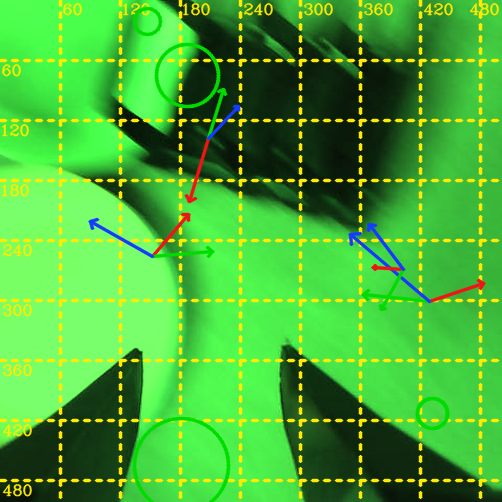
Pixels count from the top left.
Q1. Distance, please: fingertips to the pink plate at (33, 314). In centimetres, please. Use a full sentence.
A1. Right now, the pink plate at (33, 314) is 26.8 centimetres from the gripper tips.

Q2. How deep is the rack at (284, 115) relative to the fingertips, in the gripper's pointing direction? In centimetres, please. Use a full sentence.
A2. In the gripper's forward direction, the gap from the tips to the rack at (284, 115) measures 22.3 centimetres.

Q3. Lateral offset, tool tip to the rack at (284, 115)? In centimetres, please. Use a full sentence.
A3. To be in line with the rack at (284, 115), the fingertips should slide 5.0 centimetres to the right.

